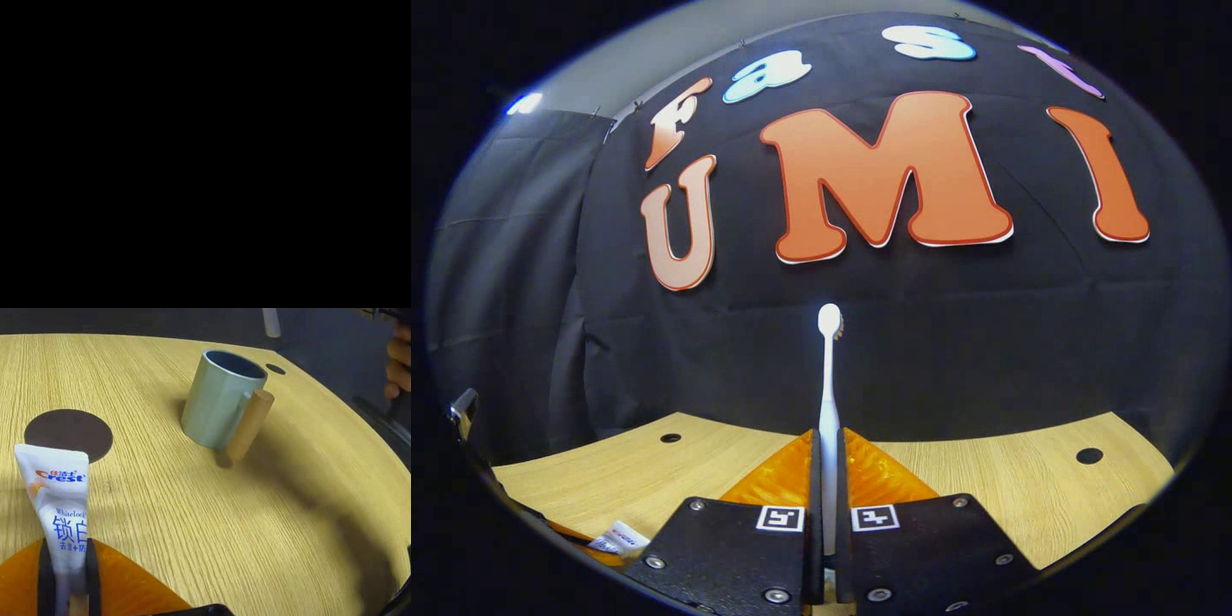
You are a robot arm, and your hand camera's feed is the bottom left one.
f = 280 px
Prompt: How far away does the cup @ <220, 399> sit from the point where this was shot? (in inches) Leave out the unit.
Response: 11.6

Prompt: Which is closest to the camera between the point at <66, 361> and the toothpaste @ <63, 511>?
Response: toothpaste @ <63, 511>

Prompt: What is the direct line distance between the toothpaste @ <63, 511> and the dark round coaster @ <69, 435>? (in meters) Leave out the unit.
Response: 0.173

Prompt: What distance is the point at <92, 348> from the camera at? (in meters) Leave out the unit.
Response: 0.468

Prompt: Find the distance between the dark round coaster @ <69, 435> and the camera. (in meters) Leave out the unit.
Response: 0.274

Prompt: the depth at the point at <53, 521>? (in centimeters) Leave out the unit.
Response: 12.6

